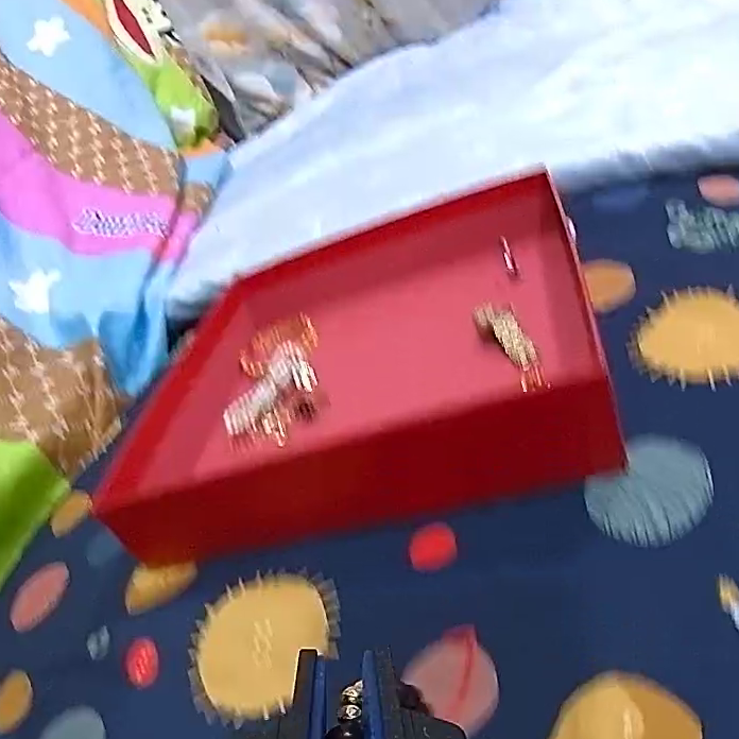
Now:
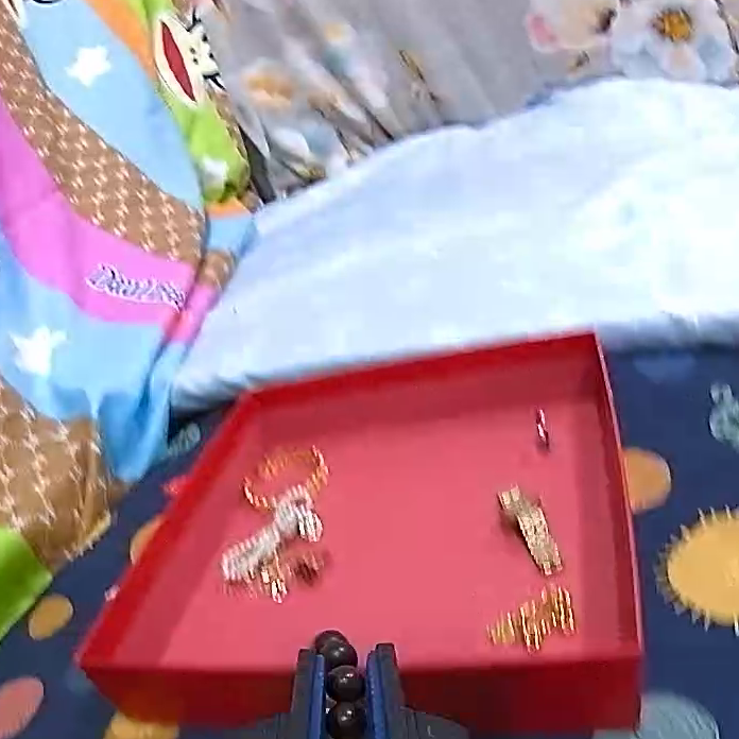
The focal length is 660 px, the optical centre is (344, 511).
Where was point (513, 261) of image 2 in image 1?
[471, 138]
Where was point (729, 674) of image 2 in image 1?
[711, 417]
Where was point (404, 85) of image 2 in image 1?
[354, 15]
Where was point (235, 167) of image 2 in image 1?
[202, 112]
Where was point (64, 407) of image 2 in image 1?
[66, 335]
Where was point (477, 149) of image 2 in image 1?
[433, 61]
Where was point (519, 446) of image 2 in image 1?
[490, 277]
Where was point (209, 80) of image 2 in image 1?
[165, 35]
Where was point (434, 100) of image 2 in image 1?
[386, 24]
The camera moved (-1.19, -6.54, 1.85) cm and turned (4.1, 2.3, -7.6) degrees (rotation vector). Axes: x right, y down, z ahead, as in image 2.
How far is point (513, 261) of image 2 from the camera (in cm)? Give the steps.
Match in image 1: (471, 138)
Lens distortion: too large to triangulate
Depth: about 52.5 cm
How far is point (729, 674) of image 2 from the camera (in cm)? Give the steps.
Match in image 1: (711, 417)
Lens distortion: too large to triangulate
Depth: about 22.1 cm
